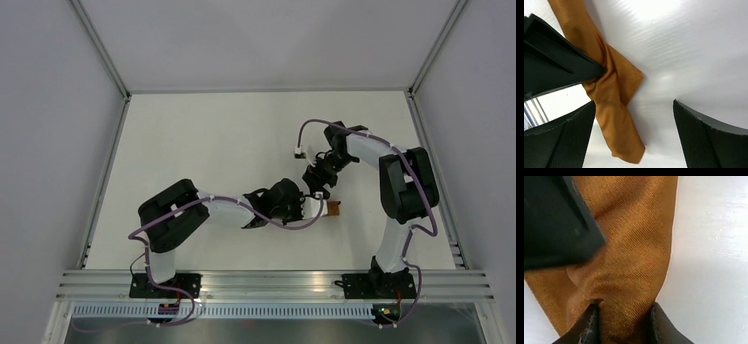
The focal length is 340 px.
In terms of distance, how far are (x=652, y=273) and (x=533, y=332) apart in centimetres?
7.8

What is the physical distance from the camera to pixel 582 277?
0.461 feet

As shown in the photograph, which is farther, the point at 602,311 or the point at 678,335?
the point at 602,311

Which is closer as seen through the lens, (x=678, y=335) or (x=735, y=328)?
(x=678, y=335)

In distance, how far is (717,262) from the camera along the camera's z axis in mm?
149

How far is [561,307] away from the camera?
16.2cm

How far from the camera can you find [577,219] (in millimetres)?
109

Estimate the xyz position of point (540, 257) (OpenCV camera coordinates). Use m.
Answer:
(-0.029, -0.001, 0.103)

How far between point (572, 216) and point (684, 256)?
63mm

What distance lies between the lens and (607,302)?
0.430 ft

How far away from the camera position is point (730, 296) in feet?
0.484

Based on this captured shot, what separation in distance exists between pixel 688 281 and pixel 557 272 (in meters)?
0.062

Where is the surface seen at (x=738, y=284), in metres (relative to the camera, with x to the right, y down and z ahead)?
(0.043, 0.010, 0.147)

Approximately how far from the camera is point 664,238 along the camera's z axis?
13.9 cm

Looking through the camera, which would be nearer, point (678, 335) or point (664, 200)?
point (678, 335)

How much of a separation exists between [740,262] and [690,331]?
0.037m

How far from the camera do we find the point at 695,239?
0.151 meters

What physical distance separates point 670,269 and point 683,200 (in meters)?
0.032

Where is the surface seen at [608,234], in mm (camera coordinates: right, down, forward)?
(-11, -10, 133)

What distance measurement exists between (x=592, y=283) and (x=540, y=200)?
0.156ft

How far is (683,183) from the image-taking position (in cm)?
15.3
